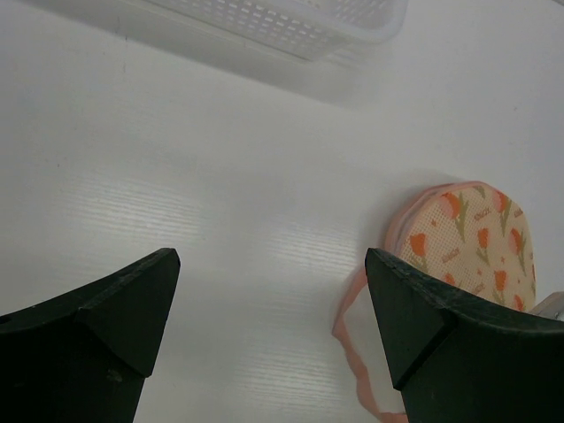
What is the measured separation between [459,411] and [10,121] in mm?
355

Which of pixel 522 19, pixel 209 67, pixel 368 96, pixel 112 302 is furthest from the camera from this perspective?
pixel 522 19

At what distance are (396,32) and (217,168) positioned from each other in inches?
7.52

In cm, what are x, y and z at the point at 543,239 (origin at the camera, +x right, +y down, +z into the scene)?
(33.5, 3.6, 43.6)

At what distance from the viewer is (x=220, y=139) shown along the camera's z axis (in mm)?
331

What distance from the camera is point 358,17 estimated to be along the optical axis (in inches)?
12.87

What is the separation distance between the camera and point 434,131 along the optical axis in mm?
406

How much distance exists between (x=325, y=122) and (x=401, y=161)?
3.88 inches

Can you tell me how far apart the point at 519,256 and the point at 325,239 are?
0.221m

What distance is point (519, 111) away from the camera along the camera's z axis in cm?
45.1

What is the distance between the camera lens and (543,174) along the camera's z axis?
45.0 cm

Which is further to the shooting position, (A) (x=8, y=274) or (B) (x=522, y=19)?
(B) (x=522, y=19)

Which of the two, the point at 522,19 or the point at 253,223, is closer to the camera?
the point at 253,223

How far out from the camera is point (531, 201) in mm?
439

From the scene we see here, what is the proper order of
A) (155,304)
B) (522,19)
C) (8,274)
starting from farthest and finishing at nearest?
1. (522,19)
2. (8,274)
3. (155,304)

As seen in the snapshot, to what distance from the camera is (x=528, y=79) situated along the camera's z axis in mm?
463

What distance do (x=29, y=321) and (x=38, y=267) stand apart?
249mm

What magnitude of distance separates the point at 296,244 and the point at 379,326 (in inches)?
8.32

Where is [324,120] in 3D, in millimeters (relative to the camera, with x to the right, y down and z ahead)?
(45, -96, 366)

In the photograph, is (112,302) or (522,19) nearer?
(112,302)

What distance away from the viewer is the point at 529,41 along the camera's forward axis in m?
0.473

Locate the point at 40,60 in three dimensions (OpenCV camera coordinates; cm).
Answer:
(-20.6, -12.8, 29.5)

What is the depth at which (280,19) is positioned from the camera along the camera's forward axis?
0.889 ft
